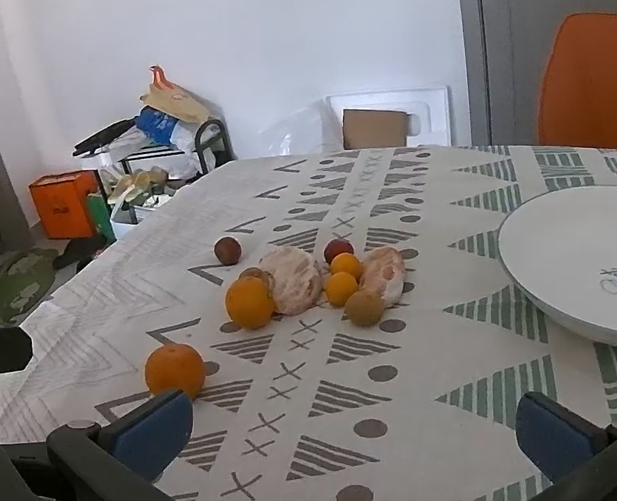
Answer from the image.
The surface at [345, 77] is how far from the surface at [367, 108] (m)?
0.148 meters
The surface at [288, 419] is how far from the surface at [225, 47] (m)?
1.900 meters
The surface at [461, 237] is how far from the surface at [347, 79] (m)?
1.544 meters
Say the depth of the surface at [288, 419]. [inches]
11.6 inches
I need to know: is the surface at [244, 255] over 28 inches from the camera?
no
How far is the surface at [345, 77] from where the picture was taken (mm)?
1837 millimeters
